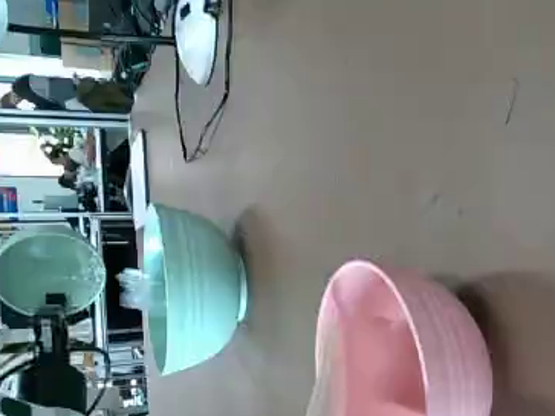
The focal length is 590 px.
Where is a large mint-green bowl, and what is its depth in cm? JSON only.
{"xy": [190, 262], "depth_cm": 60.9}
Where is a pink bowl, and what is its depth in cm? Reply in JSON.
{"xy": [408, 413], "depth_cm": 32.7}
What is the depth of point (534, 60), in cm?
24.9
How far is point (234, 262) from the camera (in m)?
0.663
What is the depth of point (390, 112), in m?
0.362
